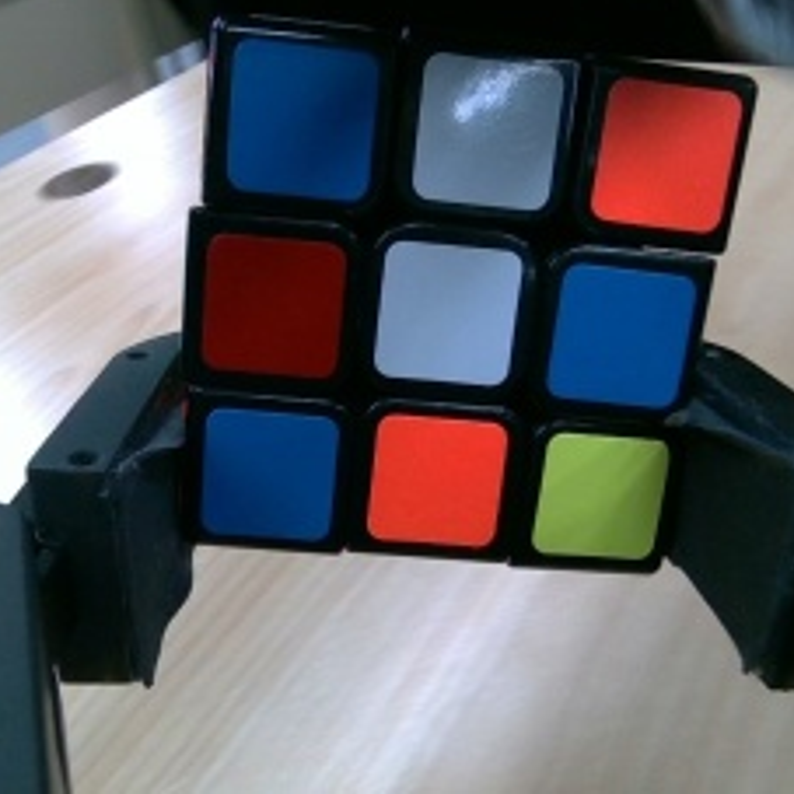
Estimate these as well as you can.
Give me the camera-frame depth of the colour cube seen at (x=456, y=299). About 8.2 centimetres
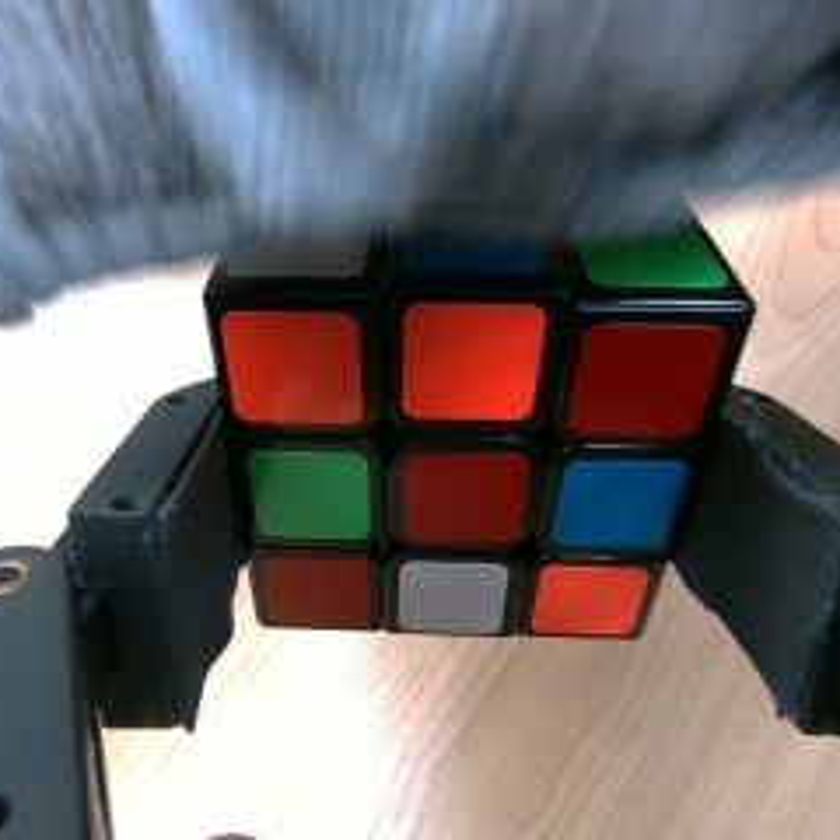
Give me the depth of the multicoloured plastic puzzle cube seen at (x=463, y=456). About 8.8 centimetres
